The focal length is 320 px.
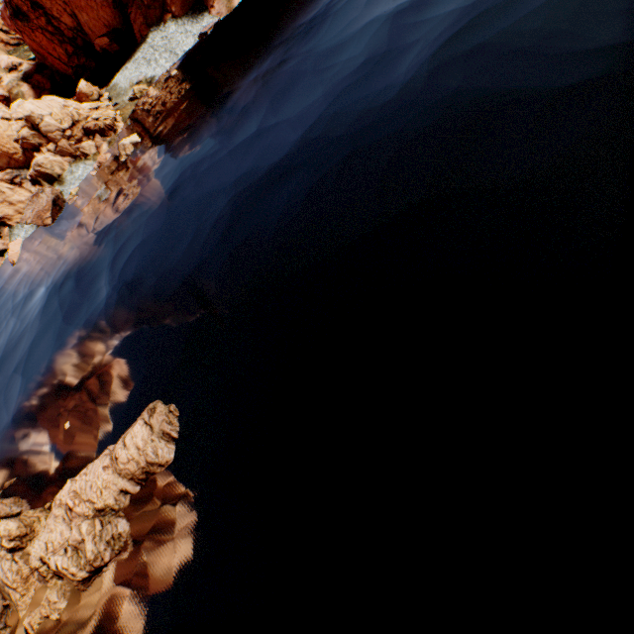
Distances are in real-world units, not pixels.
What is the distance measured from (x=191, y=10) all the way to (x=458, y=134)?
4265cm

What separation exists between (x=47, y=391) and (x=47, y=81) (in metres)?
68.5

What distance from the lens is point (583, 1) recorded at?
32.1 feet

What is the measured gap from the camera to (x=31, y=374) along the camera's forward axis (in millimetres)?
17406

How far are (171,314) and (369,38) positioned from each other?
53.3 feet

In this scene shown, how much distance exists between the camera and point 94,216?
24391 mm

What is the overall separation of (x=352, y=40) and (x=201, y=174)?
417 inches

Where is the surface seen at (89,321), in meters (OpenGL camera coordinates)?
(-12.05, -0.24, -16.80)

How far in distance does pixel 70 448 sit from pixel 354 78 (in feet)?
65.2

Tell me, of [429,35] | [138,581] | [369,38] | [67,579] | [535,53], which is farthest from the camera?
[369,38]

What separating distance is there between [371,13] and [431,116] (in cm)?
1076

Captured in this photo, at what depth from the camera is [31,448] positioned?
14.0m

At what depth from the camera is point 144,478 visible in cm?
980

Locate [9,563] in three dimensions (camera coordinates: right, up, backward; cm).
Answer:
(-983, -787, -1013)

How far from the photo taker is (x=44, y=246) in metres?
27.7

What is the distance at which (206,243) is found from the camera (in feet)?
47.5

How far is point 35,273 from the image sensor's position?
25.4 metres

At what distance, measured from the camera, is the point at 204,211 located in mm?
15969

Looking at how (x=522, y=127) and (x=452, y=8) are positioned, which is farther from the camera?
(x=452, y=8)

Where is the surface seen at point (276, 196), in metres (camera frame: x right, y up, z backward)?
(-1.69, 5.08, -13.38)

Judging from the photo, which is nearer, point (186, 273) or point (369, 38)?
point (186, 273)

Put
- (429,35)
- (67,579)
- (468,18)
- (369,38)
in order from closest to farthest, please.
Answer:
(67,579)
(468,18)
(429,35)
(369,38)

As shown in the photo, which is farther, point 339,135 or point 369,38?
point 369,38
